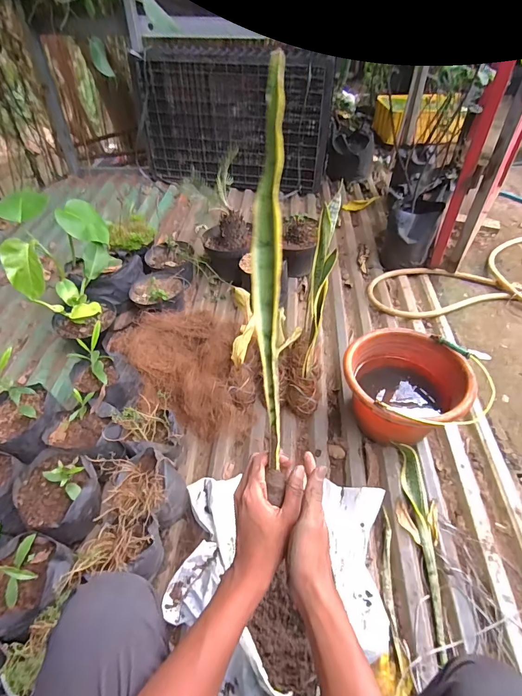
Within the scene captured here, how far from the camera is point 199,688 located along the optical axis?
345mm

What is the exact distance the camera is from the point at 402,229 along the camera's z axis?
127.3cm

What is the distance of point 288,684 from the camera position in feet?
1.912

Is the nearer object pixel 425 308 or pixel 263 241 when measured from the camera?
pixel 263 241

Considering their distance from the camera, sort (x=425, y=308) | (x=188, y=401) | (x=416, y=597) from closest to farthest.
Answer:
(x=416, y=597), (x=188, y=401), (x=425, y=308)

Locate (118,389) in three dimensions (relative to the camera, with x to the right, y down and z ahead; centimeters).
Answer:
(-34.6, 10.0, 89.8)

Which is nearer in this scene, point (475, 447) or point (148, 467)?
point (148, 467)

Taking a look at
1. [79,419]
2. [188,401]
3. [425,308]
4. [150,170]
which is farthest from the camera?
[150,170]

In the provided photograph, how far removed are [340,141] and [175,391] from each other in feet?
5.193

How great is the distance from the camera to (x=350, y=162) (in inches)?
73.59

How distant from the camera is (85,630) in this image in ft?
1.220

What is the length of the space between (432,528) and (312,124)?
1.607 meters

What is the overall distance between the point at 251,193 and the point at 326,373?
3.894 ft

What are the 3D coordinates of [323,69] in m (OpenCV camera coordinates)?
(0.250, -1.120, 1.487)

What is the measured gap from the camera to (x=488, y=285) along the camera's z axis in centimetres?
132.0

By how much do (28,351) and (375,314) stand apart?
1121 mm

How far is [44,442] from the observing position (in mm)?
798

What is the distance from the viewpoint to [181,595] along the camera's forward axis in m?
0.690

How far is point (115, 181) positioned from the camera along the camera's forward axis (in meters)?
1.830

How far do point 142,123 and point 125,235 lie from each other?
829 millimetres

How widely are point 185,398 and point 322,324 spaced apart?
0.525 metres

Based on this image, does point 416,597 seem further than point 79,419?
No

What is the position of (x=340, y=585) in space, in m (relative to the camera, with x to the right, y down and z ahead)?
(0.146, 0.436, 0.679)
